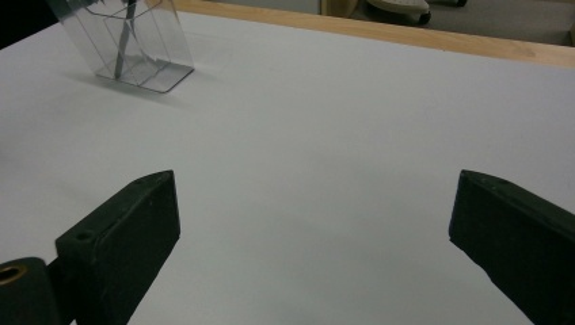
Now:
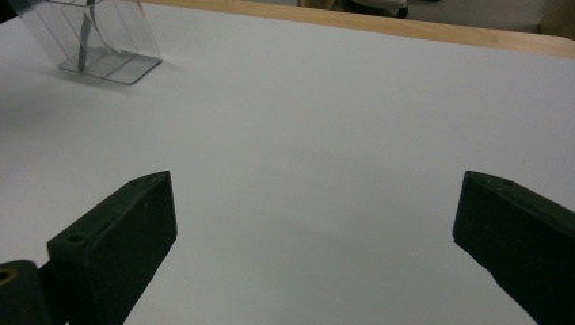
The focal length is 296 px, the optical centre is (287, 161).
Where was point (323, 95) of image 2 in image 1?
[355, 108]
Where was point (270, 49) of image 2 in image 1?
[300, 59]
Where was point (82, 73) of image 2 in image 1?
[117, 81]
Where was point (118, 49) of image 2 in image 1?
[154, 57]
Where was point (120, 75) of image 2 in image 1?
[154, 83]
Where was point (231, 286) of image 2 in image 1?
[267, 302]
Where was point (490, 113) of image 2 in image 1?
[529, 131]
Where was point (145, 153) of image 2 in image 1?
[179, 162]
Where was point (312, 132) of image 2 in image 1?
[345, 145]
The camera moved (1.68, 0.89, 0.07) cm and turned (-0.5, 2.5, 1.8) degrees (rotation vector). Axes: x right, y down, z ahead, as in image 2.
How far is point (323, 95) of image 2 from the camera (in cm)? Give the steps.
Same point in image 1: (355, 108)
Lens distortion: small
With the camera's turn undone = (355, 108) rotated by (0.5, -2.5, -1.8) degrees = (340, 104)
Shift in x = 340 - 323 = 17 px
Pixels from centre = 340 - 287 = 53 px
Depth = (focal length * move right - pixels from centre * move ahead) / shift = (296 * 1.68 - 53 * 0.07) / 17 = (497.28 - 3.71) / 17 = 493.57 / 17 = 29.0 cm
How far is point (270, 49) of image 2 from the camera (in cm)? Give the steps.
Same point in image 1: (300, 59)
Lens distortion: small
With the camera's turn undone = (300, 59) rotated by (0.5, -2.5, -1.8) degrees = (284, 56)
Shift in x = 284 - 270 = 14 px
Pixels from centre = 284 - 287 = -3 px
Depth = (focal length * move right - pixels from centre * move ahead) / shift = (296 * 1.68 - (-3) * 0.07) / 14 = (497.28 - (-0.21)) / 14 = 497.49 / 14 = 35.5 cm
